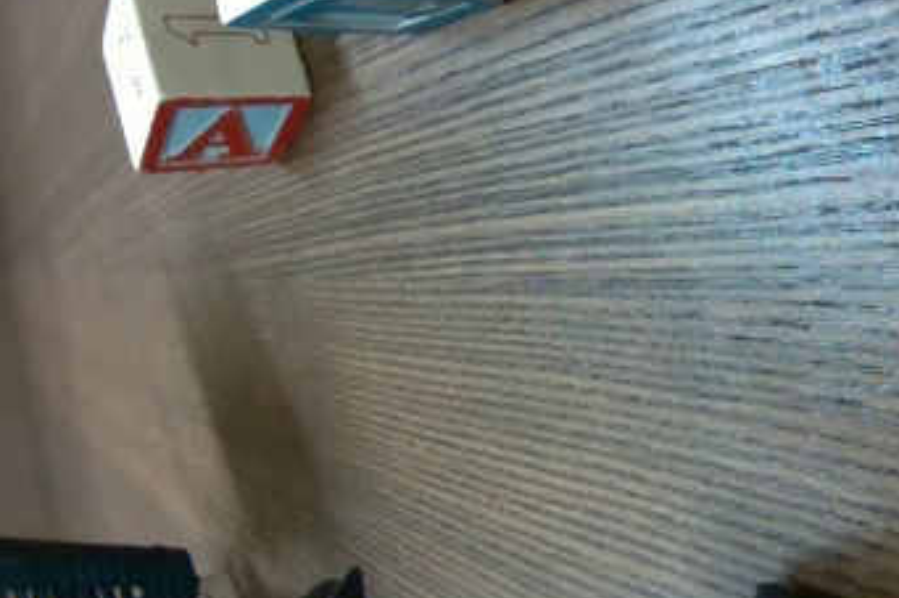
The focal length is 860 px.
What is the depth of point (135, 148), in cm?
16.8
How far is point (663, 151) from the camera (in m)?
0.10
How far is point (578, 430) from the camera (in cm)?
11.8
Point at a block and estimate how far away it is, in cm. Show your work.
Pixel: (206, 77)
Opposite edges: (110, 68), (297, 55)
Size in pixels = sqrt((297 - 110)^2 + (68 - 55)^2) = 187 px
Physical size: about 3.7 cm
Distance from the camera = focal length * physical size / size in pixels = 860 * 3.7 / 187 = 17.0 cm
